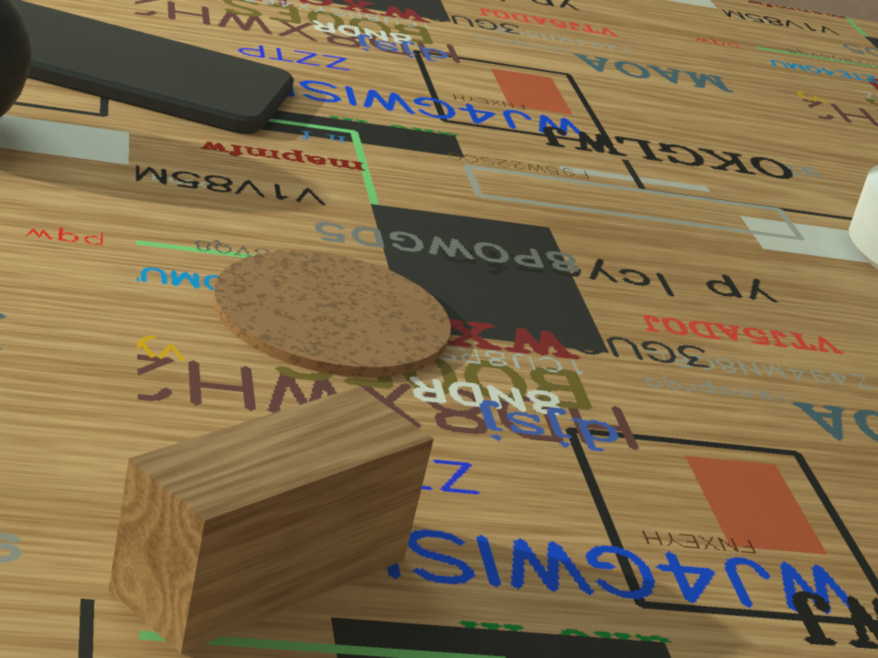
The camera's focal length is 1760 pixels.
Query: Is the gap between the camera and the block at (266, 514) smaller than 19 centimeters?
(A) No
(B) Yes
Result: A
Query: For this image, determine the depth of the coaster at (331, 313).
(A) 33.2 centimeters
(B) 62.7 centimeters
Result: B
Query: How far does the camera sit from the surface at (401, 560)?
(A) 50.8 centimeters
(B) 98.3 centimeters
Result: A
